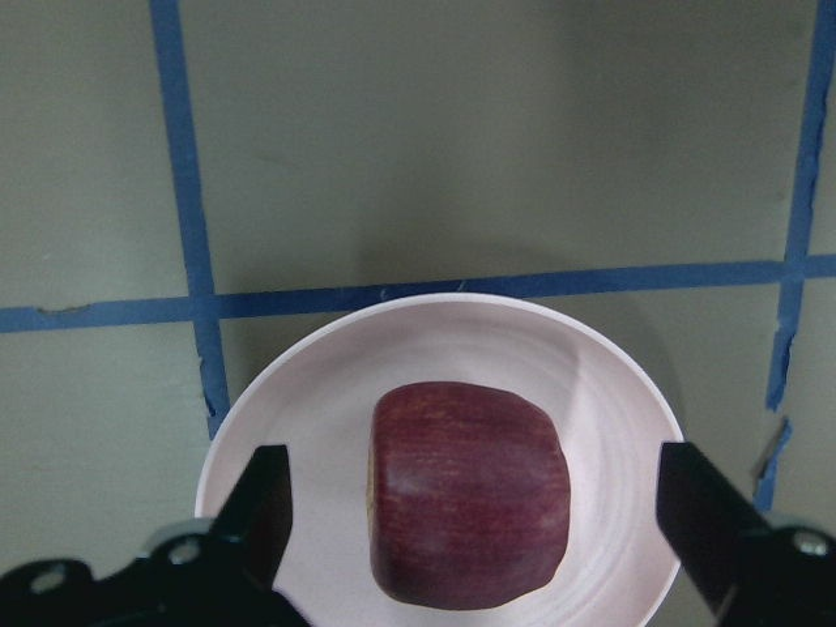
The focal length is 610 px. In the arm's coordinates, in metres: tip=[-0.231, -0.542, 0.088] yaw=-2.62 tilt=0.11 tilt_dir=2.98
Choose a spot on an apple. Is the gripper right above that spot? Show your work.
Apple: at (470, 497)
Spot straight below the gripper: (452, 381)
Offset right in the picture ≈ 0.002 m
Offset up in the picture ≈ -0.023 m
Picture right, in the arm's axes = (cos(yaw), sin(yaw)) = (cos(-2.62), sin(-2.62)) = (-0.867, -0.498)
Picture up, in the arm's axes = (-sin(yaw), cos(yaw)) = (0.498, -0.867)
Move = offset right · picture right + offset up · picture up = 0.002 · (-0.867, -0.498) + (-0.023) · (0.498, -0.867) = (-0.013, 0.019) m
Goal = tip + move = (-0.231, -0.542) + (-0.013, 0.019) = (-0.244, -0.523) m
Distance to move = √((-0.013)² + 0.019²) = 0.023 m
Lined up (within 0.02 m)? 0.023 ≥ 0.02, so no
